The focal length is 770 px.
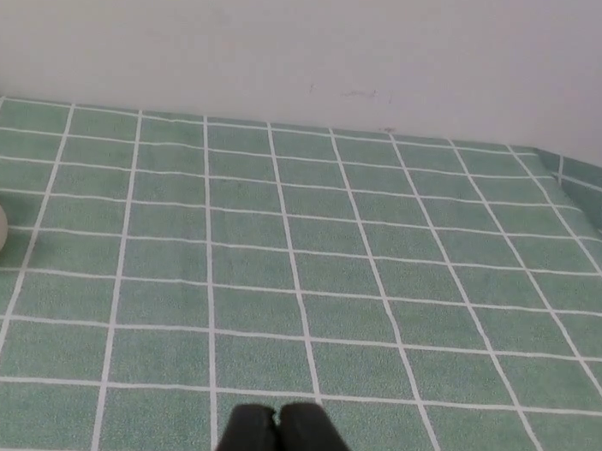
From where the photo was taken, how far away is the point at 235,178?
50.2 centimetres

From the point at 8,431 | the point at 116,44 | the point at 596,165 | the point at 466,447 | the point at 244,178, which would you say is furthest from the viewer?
the point at 596,165

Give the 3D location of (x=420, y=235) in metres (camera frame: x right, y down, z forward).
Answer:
(0.072, 0.006, 0.477)

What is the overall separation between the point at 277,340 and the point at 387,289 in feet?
0.265

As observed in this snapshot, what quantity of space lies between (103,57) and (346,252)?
231 millimetres

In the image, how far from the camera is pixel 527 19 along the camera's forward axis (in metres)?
0.560

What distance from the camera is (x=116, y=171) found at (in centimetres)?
48.3

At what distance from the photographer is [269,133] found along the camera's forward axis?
0.566 metres

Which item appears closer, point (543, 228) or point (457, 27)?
point (543, 228)

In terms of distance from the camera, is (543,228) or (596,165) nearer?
(543,228)

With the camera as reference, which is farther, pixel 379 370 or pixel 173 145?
pixel 173 145

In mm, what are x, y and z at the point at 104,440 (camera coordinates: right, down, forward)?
(-77, 85, 299)

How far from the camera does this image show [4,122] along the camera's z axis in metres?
0.512

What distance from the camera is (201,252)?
0.423m

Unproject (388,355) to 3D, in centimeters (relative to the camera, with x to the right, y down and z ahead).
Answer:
(4.2, 6.3, 37.4)

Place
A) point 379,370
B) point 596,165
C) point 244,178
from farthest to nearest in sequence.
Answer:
point 596,165, point 244,178, point 379,370

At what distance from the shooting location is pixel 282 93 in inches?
22.48

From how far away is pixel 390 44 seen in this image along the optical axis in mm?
560

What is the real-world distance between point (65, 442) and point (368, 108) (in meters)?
0.365

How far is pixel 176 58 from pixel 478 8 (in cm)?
21.1

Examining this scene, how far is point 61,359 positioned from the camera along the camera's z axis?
0.334 m

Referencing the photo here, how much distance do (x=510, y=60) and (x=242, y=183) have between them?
0.222 meters

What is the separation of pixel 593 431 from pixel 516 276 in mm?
119
